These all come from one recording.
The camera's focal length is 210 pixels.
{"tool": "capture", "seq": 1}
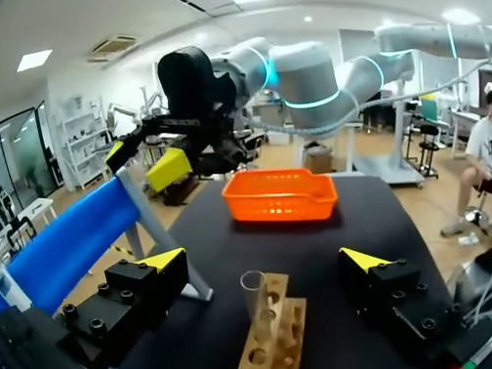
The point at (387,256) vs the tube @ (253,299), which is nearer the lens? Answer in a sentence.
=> Out of the point at (387,256) and the tube @ (253,299), closest to the camera is the tube @ (253,299).
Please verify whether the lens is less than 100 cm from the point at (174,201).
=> no
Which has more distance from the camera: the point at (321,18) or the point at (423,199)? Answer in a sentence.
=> Of the point at (423,199) and the point at (321,18), the one with the larger depth is the point at (321,18).
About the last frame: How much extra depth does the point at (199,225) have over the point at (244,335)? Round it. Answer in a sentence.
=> The additional distance from the camera to the point at (199,225), beyond the point at (244,335), is 30 cm.
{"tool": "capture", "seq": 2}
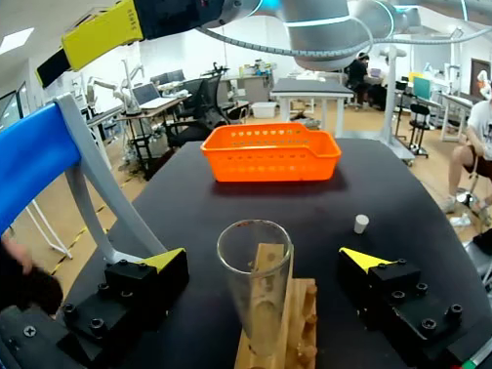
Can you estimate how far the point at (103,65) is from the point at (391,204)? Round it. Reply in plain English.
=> Straight-line distance, the point at (391,204) to the point at (103,65): 610 cm.
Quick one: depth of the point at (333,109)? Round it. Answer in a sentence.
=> In camera coordinates, the point at (333,109) has a depth of 373 cm.
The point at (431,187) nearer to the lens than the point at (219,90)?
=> yes
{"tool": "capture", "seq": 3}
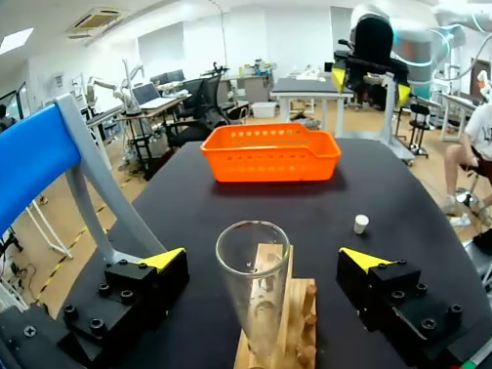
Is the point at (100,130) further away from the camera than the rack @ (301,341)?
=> yes
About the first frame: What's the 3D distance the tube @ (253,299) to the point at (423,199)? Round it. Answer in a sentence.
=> The distance of the tube @ (253,299) from the point at (423,199) is about 228 cm.
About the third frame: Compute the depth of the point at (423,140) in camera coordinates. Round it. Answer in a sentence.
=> From the lens, the point at (423,140) is about 228 cm away.
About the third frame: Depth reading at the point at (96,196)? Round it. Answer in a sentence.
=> Measured from the camera, the point at (96,196) is 200 cm away.
